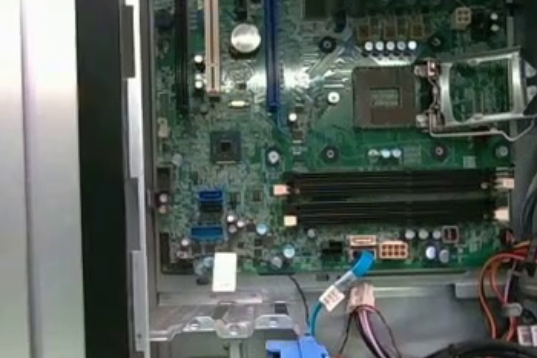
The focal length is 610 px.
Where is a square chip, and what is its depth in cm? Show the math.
Pixel: (384, 89)
Edge pixels: (355, 96), (415, 96)
Span in the image = 415 - 355 = 60 px
True span ≈ 4.1 cm
Distance from the camera = focal length × true span / span in the image = 610 × 4.1 / 60 = 41.7 cm
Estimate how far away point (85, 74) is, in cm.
26.1
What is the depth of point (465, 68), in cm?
41.3
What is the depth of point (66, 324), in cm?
43.8
